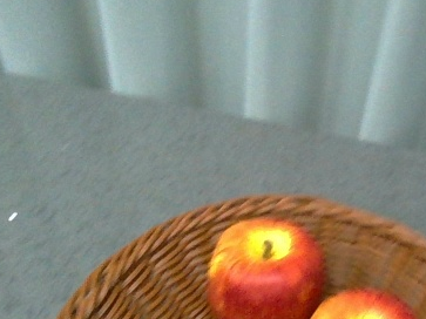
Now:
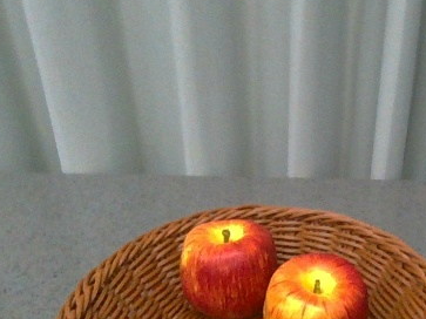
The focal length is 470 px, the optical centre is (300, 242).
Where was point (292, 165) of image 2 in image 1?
[366, 127]
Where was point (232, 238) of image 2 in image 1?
[274, 255]
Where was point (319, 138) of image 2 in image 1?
[405, 100]
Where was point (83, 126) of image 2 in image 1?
[139, 43]
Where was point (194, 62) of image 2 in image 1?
out of view
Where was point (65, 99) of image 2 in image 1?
[120, 9]
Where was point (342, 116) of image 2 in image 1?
out of view
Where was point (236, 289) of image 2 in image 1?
out of view
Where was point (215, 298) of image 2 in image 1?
out of view
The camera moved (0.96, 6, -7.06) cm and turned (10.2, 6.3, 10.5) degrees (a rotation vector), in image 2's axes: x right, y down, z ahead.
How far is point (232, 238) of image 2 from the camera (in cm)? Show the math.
In image 1: (274, 255)
Lens distortion: small
Without the rotation = (274, 255) rotated by (-10.2, -6.3, -10.5) degrees = (231, 350)
Disparity in y = 350 - 238 = 112 px
Pixels from centre = 350 - 242 = 108 px
Depth = (focal length · move down - pixels from centre · move ahead) / disparity = (470 · 6 - 108 · (-7.06)) / 112 = (2820 - (-762.48)) / 112 = 3582.48 / 112 = 32.0 cm
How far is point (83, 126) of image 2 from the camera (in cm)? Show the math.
In image 1: (139, 43)
Lens distortion: small
Without the rotation = (139, 43) rotated by (-10.2, -6.3, -10.5) degrees = (63, 165)
Disparity in y = 165 - 126 = 39 px
Pixels from centre = 165 - 242 = -77 px
Depth = (focal length · move down - pixels from centre · move ahead) / disparity = (470 · 6 - (-77) · (-7.06)) / 39 = (2820 - 543.62) / 39 = 2276.38 / 39 = 58.4 cm
